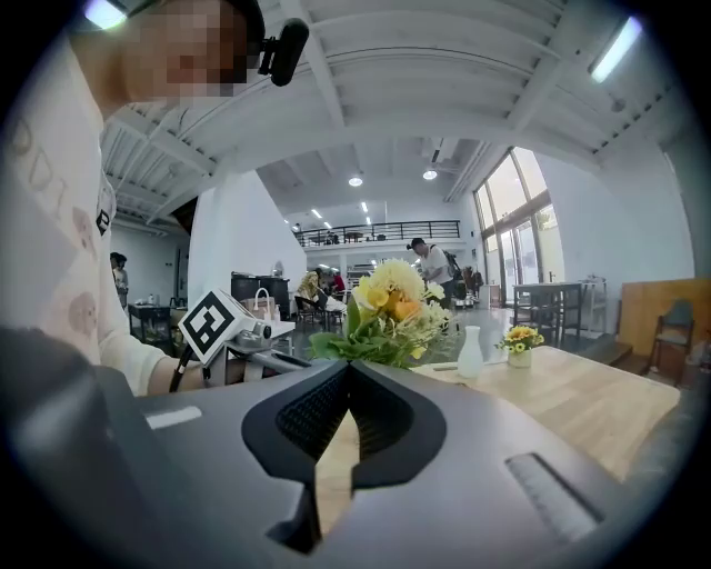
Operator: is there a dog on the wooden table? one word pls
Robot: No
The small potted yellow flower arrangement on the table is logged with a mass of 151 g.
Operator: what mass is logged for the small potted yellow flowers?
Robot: 151 g
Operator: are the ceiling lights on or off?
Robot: The ceiling lights are on.
Operator: Let me know the depth of the vase seen at (471, 352). Roughly is fine.
Robot: 2 feet.
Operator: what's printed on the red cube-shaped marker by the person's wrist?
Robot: The marker is black and white, not red.
